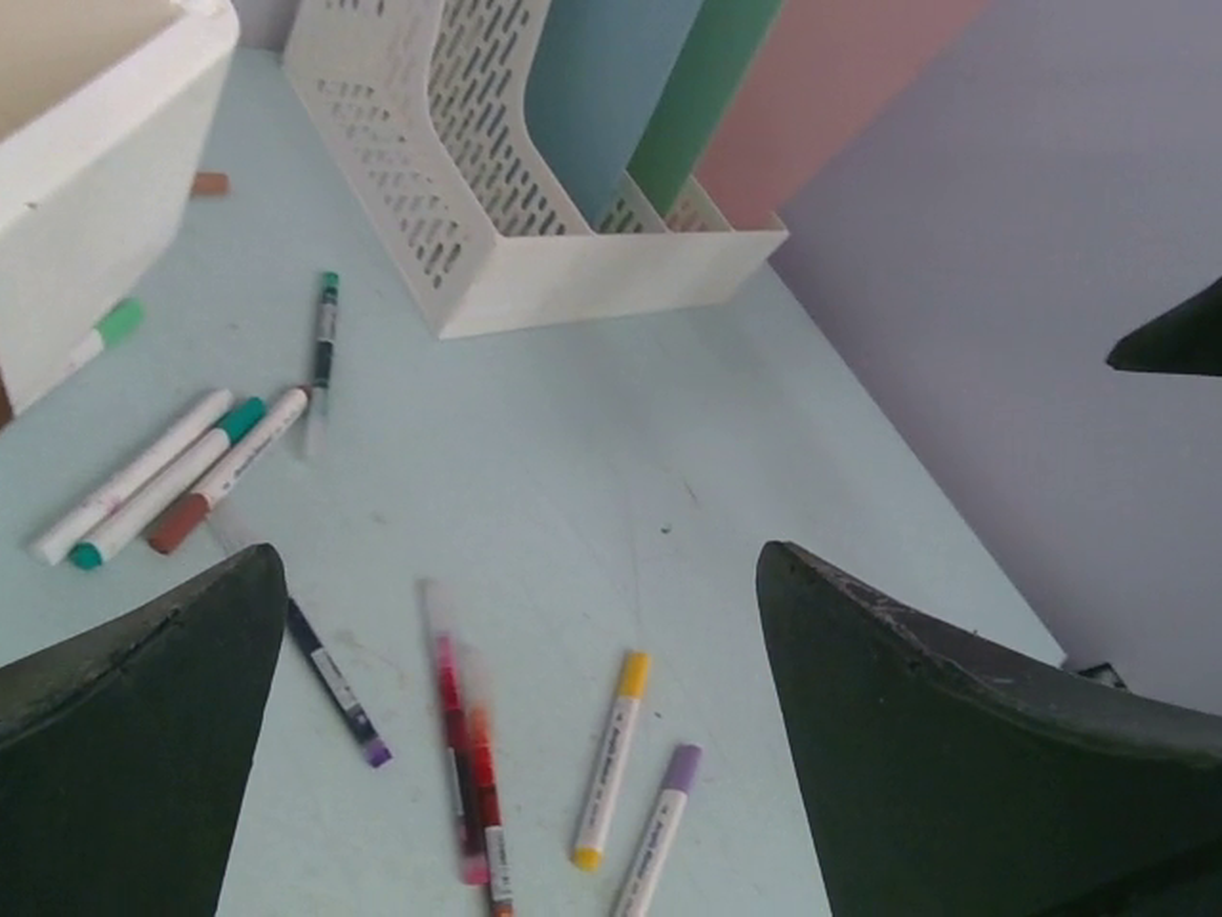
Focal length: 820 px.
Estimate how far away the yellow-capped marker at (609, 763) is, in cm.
44.1
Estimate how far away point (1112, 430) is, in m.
0.704
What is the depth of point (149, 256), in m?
0.251
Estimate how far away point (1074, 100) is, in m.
0.673
